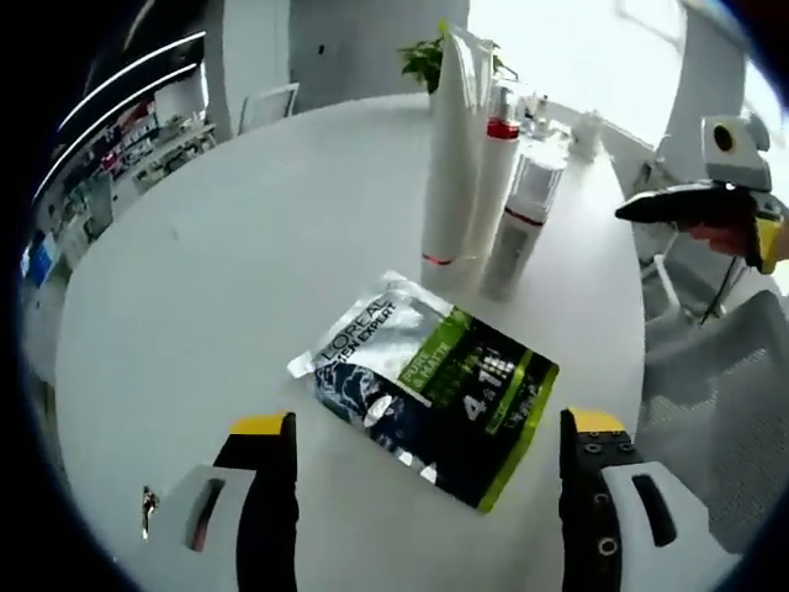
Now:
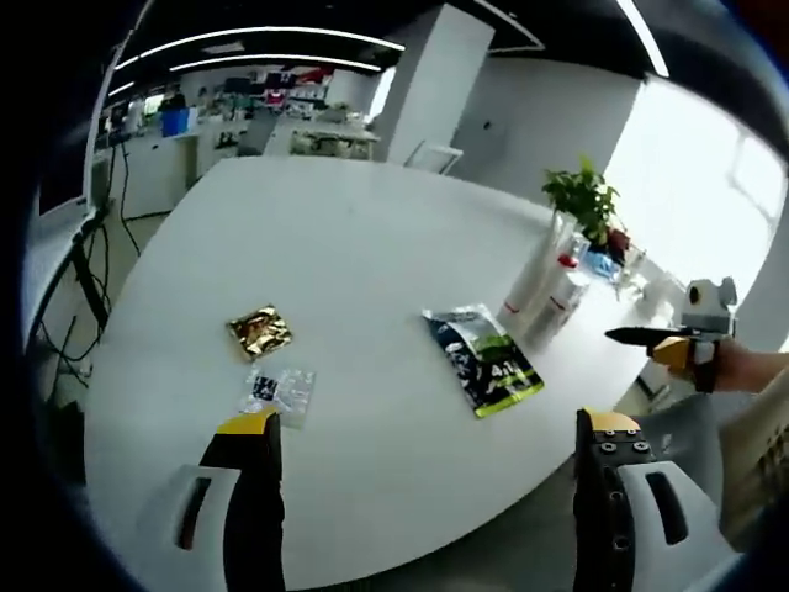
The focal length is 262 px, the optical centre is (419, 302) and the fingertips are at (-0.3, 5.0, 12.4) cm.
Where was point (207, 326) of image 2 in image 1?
out of view
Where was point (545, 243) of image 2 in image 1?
[454, 116]
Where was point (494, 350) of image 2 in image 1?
[455, 359]
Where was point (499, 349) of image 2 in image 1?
[461, 349]
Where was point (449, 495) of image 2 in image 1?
out of view
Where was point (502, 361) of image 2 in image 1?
[476, 376]
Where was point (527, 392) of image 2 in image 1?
[539, 403]
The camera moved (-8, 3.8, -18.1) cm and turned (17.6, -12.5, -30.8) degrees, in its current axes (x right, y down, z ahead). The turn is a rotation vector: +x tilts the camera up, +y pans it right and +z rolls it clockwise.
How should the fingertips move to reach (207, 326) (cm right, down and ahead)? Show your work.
Same point in image 1: out of view, so can't triangulate
Depth by eye ~ 21.8 cm
Right of the camera ~ -23.6 cm
Down from the camera ~ 2.6 cm
Offset = (right, down, depth) - fingertips = (-23.6, 2.6, 21.8) - (-0.3, 5.0, 12.4) = (-23.3, -2.4, 9.4) cm
Would closing now pinch that exact spot? no
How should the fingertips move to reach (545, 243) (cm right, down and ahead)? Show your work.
Same point in image 1: (454, 116)
Lens distortion: too large to triangulate
Depth by eye ~ 29.5 cm
Right of the camera ~ 15.7 cm
Down from the camera ~ -7.4 cm
Offset = (right, down, depth) - fingertips = (15.7, -7.4, 29.5) - (-0.3, 5.0, 12.4) = (16.0, -12.4, 17.1) cm
Would closing now pinch that exact spot? no
